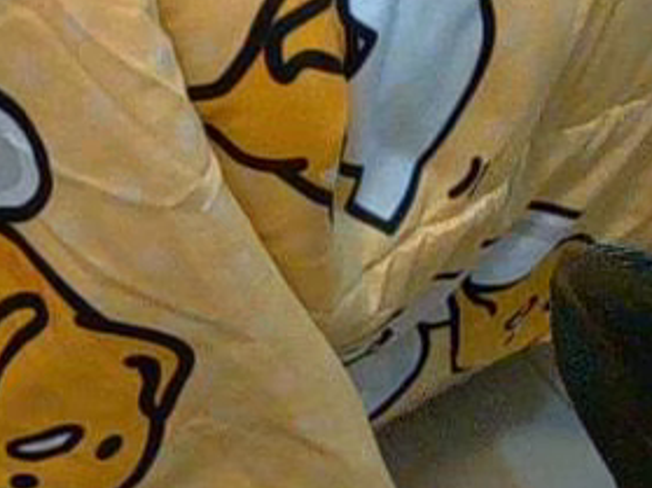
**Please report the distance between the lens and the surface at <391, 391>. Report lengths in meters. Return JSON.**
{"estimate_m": 0.659}

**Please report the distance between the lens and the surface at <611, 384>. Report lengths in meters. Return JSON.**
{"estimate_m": 0.100}

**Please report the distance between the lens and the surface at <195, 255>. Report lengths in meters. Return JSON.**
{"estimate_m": 0.316}

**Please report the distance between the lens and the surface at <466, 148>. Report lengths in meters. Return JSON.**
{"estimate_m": 0.455}

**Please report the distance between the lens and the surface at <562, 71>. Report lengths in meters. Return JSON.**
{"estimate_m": 0.477}

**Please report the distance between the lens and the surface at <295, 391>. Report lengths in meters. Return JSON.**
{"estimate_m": 0.369}

